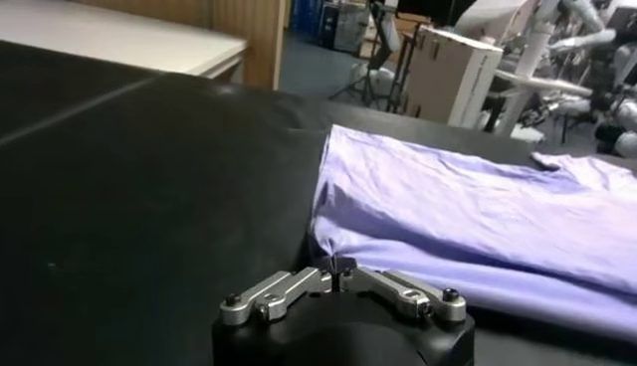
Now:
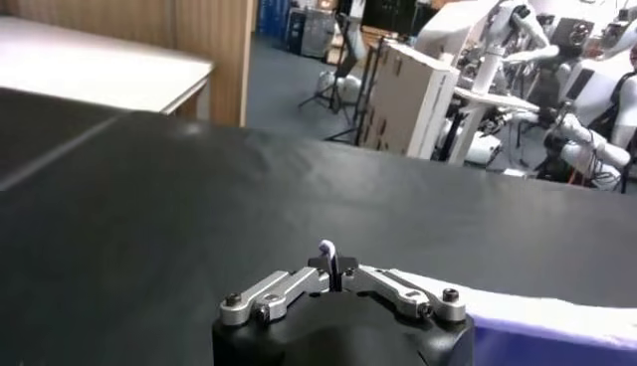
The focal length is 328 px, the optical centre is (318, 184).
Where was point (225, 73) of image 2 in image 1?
[259, 52]
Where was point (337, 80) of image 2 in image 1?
[370, 71]
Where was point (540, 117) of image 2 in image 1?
[593, 103]
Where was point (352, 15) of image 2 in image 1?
[387, 4]
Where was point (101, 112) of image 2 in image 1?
[139, 73]
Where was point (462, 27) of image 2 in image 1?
[505, 11]
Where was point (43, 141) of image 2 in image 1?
[83, 93]
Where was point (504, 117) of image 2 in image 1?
[549, 107]
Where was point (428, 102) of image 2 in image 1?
[467, 84]
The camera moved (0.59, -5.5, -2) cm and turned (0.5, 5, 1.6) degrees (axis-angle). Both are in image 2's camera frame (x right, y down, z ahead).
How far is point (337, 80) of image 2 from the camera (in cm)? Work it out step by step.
Match in image 1: (370, 71)
Lens distortion: small
Without the rotation = (370, 71) rotated by (-0.5, -5, -1.6) degrees = (338, 74)
Parallax in y = 74 - 80 = -6 px, too small to triangulate
Depth ≈ 366.3 cm
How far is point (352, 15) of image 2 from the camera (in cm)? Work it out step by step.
Match in image 1: (387, 4)
Lens distortion: small
Without the rotation = (387, 4) rotated by (-0.5, -5, -1.6) degrees = (352, 9)
Parallax in y = 9 - 15 = -6 px, too small to triangulate
Depth ≈ 297.1 cm
